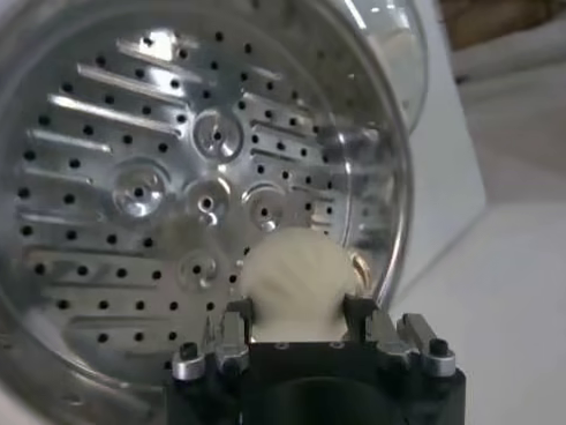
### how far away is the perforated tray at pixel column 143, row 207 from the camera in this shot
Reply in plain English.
Seen from the camera, the perforated tray at pixel column 143, row 207 lies at a depth of 27 centimetres.

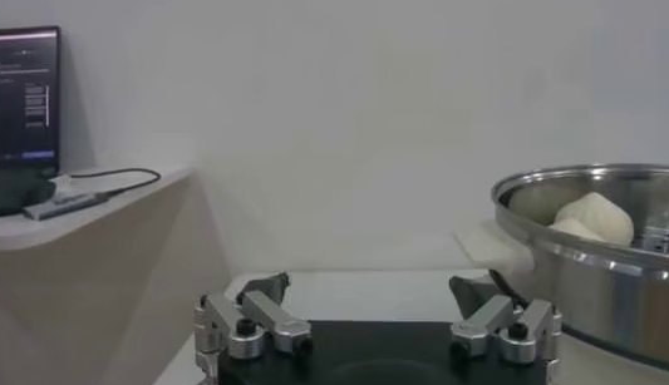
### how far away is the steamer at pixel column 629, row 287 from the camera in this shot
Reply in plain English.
Seen from the camera, the steamer at pixel column 629, row 287 lies at a depth of 24 centimetres.

